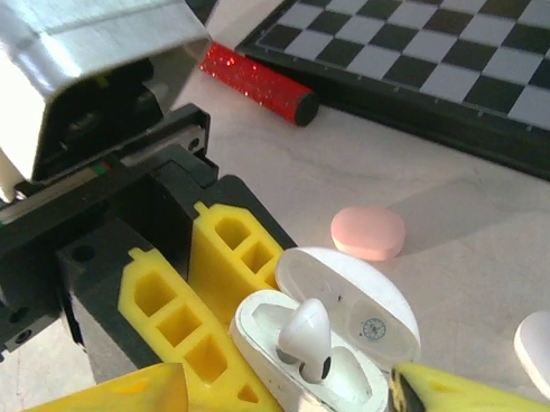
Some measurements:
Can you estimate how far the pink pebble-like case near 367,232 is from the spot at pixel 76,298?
Roughly 27.1 centimetres
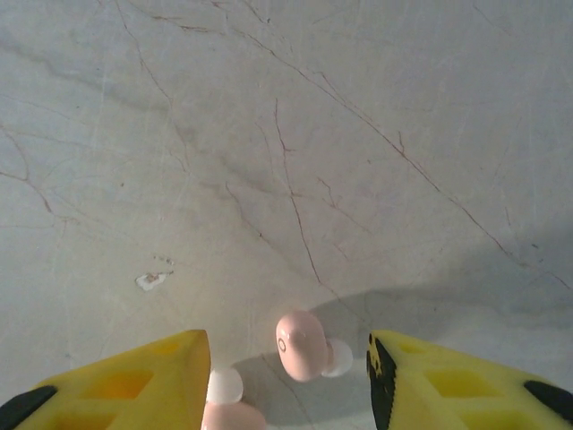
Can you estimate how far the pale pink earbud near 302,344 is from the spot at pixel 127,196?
Roughly 7.2 centimetres
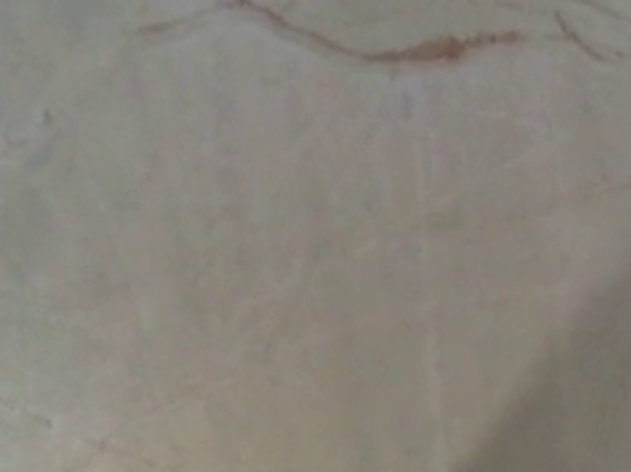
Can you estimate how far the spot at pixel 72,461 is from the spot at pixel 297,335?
Roughly 2.5 centimetres
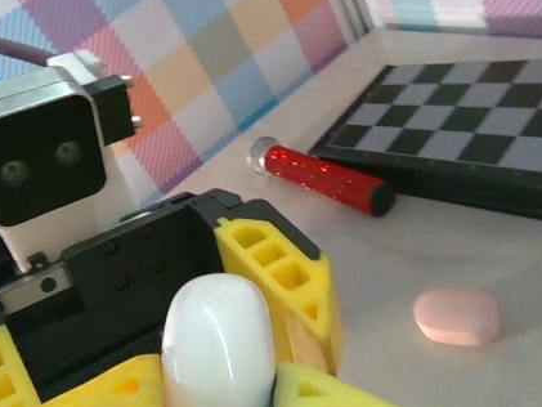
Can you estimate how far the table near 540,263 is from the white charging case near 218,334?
Roughly 41.1 centimetres
